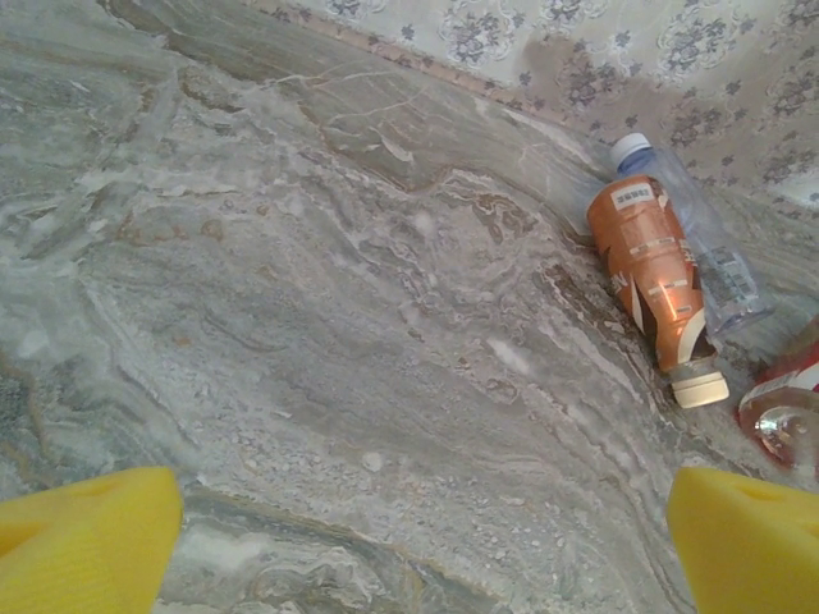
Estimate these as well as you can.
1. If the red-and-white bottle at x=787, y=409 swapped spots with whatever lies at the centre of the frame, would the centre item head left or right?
right
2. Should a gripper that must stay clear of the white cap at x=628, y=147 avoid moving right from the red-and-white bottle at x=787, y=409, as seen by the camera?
no
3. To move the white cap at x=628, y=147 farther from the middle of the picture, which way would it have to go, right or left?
right
